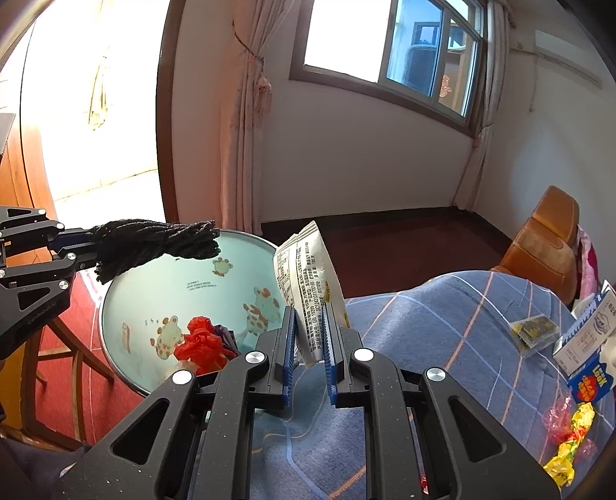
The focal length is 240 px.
For point (365, 135) and point (372, 193), which is farther from the camera?

Point (372, 193)

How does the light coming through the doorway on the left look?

Very bright and overexposed

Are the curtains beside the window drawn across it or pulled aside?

The curtains are pulled aside, leaving the window uncovered.

Compare point (362, 99) with the blue checked cloth at (441, 346): which one is closer to the camera?

The blue checked cloth at (441, 346)

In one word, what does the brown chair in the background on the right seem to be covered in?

Leather

I want to know how far the white printed wrapper at (308, 276) is from the camera.

About 13.2 centimeters

Range to the spot at (153, 243)?

About 16.0 centimeters

